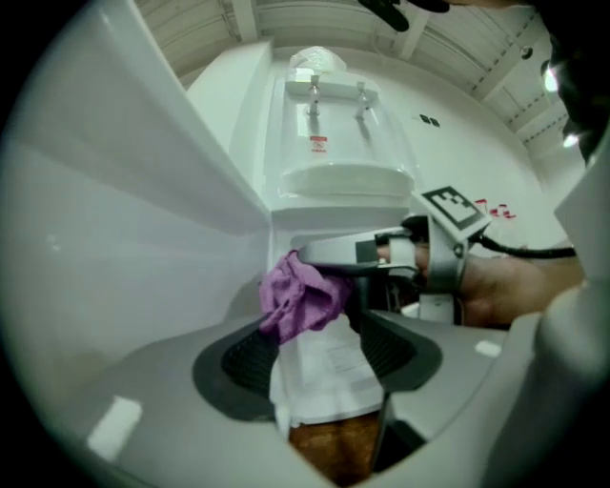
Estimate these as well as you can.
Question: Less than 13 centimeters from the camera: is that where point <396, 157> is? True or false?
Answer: false

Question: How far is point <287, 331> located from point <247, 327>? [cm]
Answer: 3.2 centimeters

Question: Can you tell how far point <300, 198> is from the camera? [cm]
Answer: 19.8 centimeters

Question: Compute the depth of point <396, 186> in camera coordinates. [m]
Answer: 0.198 meters

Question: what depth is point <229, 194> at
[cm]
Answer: 9.9 centimeters

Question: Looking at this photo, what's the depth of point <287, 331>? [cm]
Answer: 9.6 centimeters

